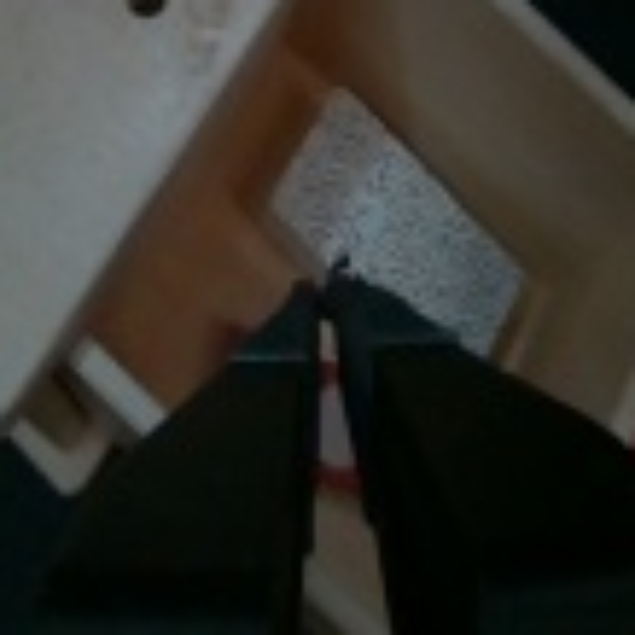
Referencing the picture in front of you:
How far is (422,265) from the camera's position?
0.882 feet

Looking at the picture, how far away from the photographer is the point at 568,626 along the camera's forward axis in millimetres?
75

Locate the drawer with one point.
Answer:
(550,142)

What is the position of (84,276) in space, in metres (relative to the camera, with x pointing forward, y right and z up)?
(0.174, -0.045, 0.006)

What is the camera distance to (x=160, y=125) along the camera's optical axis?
0.590ft

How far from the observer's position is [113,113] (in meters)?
0.18

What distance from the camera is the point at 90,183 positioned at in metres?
0.18

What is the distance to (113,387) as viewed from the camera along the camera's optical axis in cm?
18.4

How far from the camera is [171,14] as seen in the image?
184 millimetres

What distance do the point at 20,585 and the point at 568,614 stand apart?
0.728 feet

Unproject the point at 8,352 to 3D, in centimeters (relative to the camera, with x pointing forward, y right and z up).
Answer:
(17.0, -5.8, -0.5)

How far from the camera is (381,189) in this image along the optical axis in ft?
0.89

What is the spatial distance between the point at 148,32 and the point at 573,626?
0.14 m
